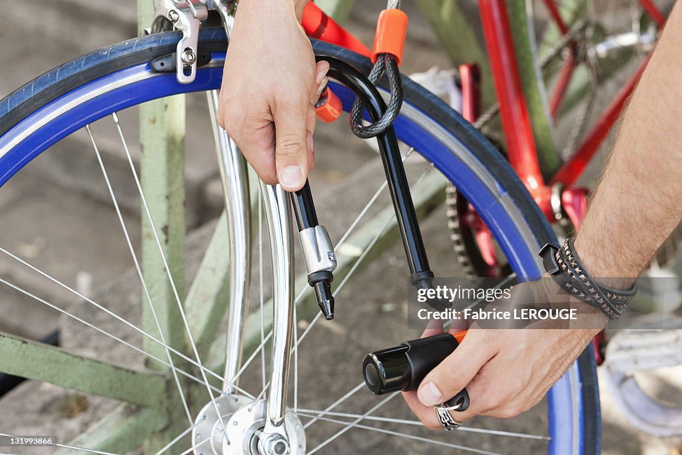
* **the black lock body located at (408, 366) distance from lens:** 795 millimeters
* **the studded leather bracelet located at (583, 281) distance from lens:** 807 millimeters
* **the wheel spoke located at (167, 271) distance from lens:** 1019 millimeters
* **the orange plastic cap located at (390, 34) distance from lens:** 836 millimeters
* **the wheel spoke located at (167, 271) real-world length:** 283 millimeters
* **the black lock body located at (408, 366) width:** 33 millimeters
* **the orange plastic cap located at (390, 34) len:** 40 millimeters
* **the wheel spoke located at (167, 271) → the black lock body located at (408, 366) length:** 303 millimeters
